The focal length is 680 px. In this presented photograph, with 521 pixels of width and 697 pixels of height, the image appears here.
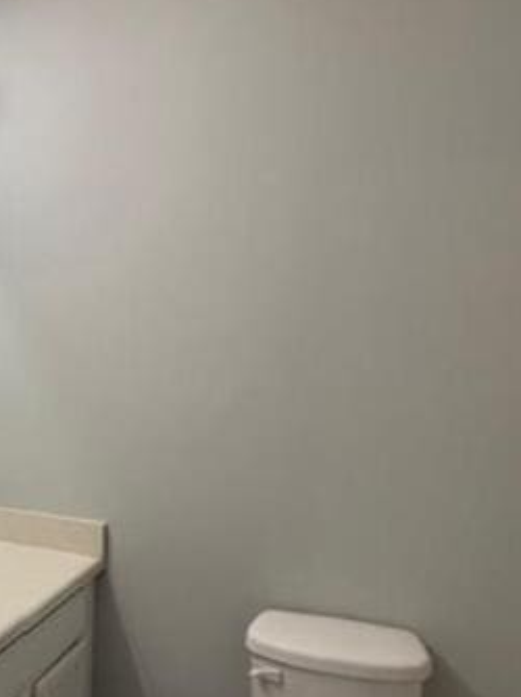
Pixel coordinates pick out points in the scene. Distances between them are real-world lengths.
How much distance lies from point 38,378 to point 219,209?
71 cm

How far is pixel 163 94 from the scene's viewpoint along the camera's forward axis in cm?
187

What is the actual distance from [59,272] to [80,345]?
220 millimetres

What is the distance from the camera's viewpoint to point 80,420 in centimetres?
192

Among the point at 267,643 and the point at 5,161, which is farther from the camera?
the point at 5,161

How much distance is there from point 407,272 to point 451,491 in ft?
1.75

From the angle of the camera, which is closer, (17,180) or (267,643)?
(267,643)

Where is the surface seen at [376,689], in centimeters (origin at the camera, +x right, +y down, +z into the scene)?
(25, 78, 156)

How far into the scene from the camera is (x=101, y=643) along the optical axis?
75.0 inches

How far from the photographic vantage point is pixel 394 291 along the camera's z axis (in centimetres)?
176

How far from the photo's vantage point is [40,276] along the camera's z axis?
1.94 metres

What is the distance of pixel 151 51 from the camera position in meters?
1.88

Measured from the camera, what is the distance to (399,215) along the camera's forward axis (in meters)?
1.75

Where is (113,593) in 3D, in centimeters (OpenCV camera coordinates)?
(-43, 72, 189)

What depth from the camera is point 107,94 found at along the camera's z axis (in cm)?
190

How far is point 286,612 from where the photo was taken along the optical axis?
1764mm

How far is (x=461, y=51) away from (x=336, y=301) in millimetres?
605

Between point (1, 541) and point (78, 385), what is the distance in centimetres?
57

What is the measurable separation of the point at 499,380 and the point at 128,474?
967mm

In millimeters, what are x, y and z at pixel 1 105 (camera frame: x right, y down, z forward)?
(-775, -710, 1983)
